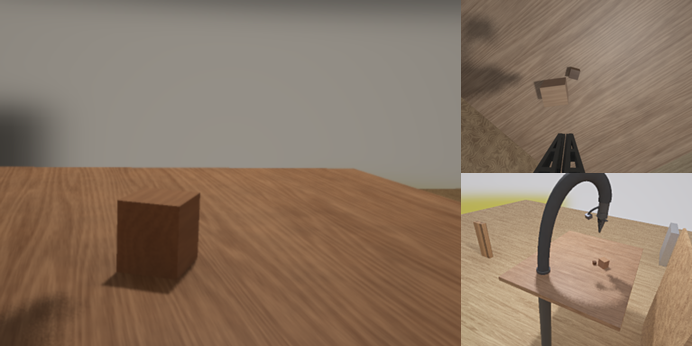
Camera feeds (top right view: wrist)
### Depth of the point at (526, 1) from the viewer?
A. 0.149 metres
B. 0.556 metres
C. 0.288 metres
C

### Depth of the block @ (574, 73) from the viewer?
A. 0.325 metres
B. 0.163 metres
A

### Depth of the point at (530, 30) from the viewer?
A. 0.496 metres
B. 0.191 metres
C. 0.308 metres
C

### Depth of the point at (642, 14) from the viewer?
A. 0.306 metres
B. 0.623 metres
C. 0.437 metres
A

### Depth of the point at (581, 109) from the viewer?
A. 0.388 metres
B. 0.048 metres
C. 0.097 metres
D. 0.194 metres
A

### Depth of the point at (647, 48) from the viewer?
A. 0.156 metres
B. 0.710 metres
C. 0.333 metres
C

